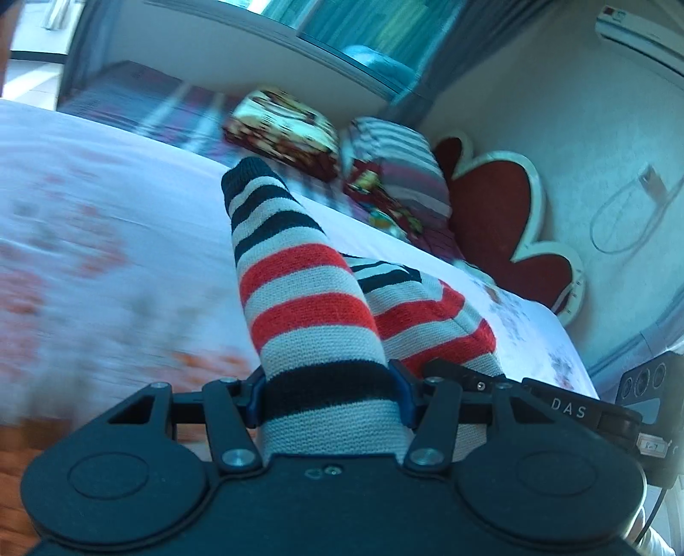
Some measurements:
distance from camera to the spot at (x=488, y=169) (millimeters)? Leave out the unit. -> 1509
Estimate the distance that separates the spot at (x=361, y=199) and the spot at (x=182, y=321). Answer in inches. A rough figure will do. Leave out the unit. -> 46
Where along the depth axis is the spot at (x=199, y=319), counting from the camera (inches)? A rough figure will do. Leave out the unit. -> 10
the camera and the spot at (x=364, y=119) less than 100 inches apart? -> Yes
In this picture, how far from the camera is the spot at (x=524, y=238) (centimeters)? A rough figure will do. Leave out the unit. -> 127
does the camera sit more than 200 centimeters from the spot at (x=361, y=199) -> No
